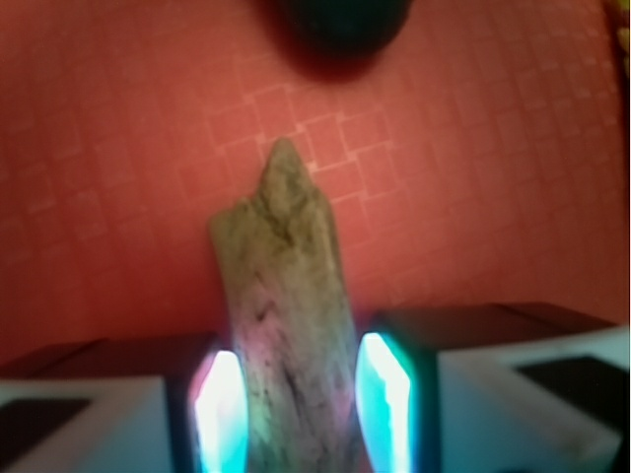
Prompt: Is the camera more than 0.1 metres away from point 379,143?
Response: No

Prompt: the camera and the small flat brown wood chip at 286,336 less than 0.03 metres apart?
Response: No

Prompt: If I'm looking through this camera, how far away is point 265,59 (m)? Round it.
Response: Roughly 0.06 metres

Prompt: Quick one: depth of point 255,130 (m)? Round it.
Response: Roughly 0.06 metres

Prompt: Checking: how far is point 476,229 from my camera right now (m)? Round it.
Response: Roughly 0.07 metres

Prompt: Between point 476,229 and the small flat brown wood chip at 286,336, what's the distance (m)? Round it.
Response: Roughly 0.05 metres

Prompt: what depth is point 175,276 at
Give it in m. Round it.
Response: Roughly 0.06 metres

